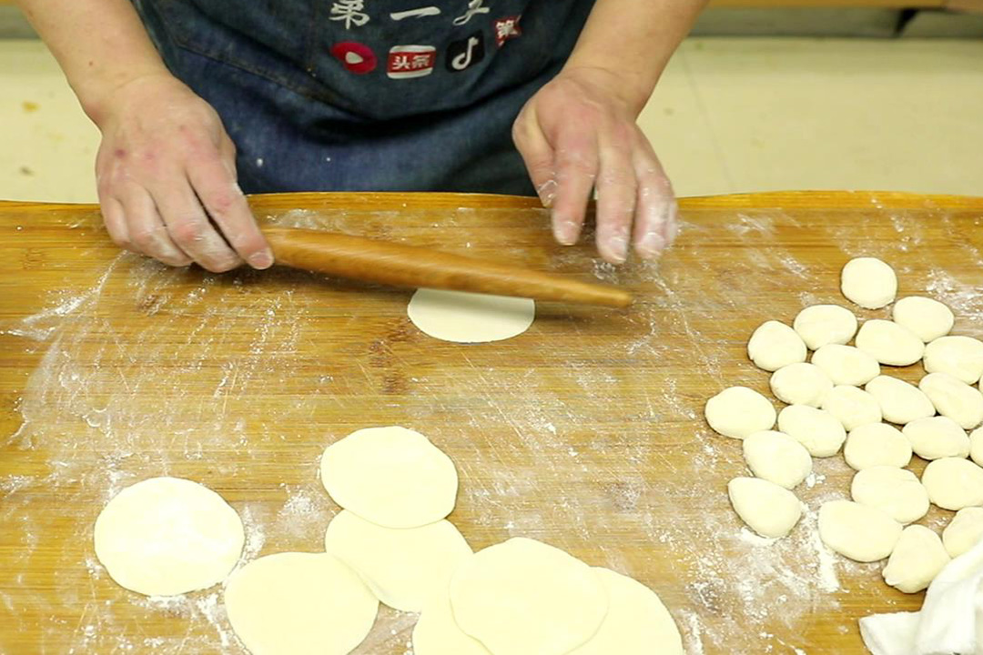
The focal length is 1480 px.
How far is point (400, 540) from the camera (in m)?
0.88
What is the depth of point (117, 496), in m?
0.89
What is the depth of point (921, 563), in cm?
86.4
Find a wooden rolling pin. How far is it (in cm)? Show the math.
Position in the image: (428, 268)
Edge pixels: (268, 238), (631, 297)
Apparent size = sqrt((631 - 268)^2 + (297 - 238)^2) = 368 px
True size: about 24.0 cm
Distance = focal length * true size / apparent size = 1480 * 24.0 / 368 = 96.5 cm
